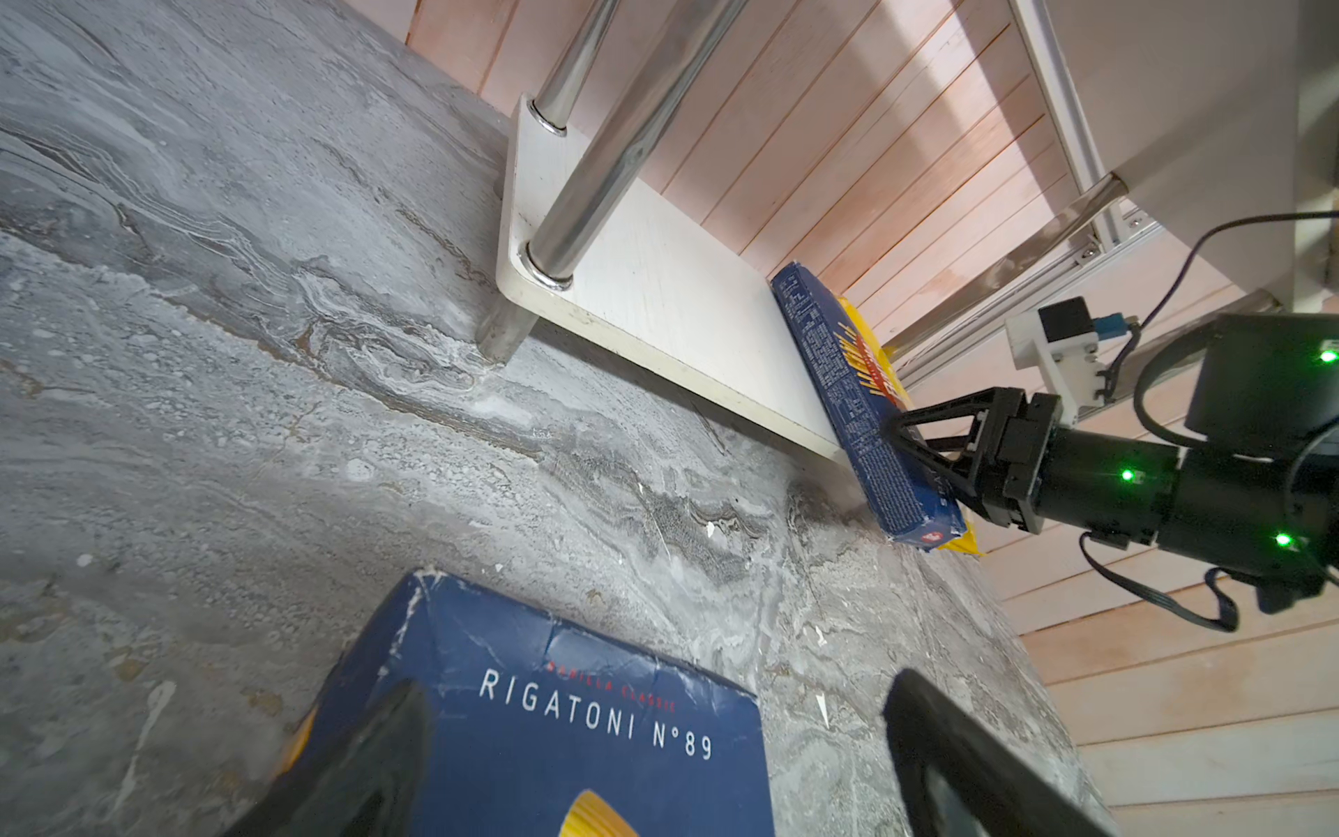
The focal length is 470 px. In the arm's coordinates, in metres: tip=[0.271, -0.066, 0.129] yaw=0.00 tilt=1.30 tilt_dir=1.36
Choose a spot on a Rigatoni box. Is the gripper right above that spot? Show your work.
Rigatoni box: at (551, 768)
Where the gripper would land: (532, 755)
Error right in the picture ≈ 0.006 m
Error up in the picture ≈ -0.001 m
Picture right, in the arm's axes = (cos(yaw), sin(yaw)) = (cos(0.00), sin(0.00)) = (1.000, 0.000)
Picture up, in the arm's axes = (-sin(yaw), cos(yaw)) = (0.000, 1.000)
Move = error right × picture right + error up × picture up = 0.006 × (1.000, 0.000) + (-0.001) × (0.000, 1.000) = (0.006, -0.001) m
Target = tip + move = (0.271, -0.066) + (0.006, -0.001) = (0.277, -0.067) m
Distance to move = √(0.006² + (-0.001)²) = 0.006 m
Lined up (within 0.02 m)? 0.006 < 0.02, so yes
